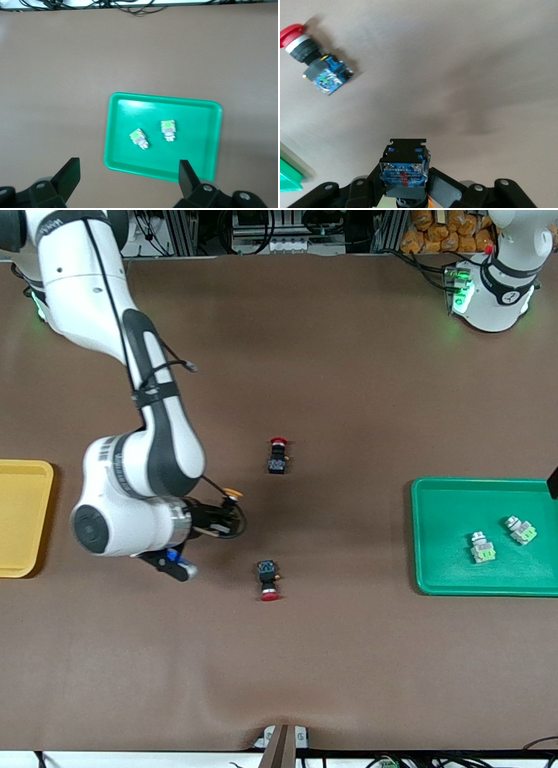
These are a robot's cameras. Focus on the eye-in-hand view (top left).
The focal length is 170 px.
Query: how much do we shift the wrist sideways to center the fingers on the tray at (204, 130)
a. right 20.3 cm b. left 20.3 cm
Result: a.
Query: Advance the TCP 18 cm along its approach direction: would it remain short of the tray at (204, 130)?
a. Yes b. No
Result: a.
